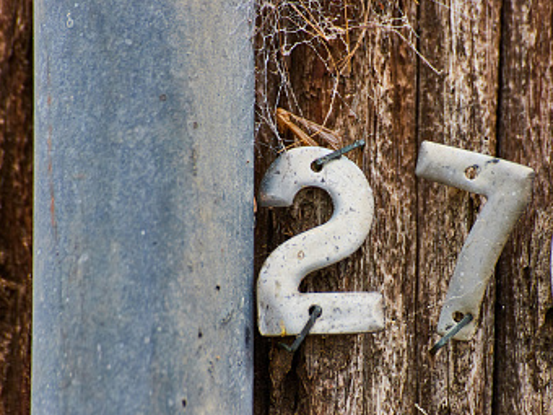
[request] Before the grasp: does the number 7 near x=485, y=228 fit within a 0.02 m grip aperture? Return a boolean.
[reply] false
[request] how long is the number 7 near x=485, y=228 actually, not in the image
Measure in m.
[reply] 0.07 m
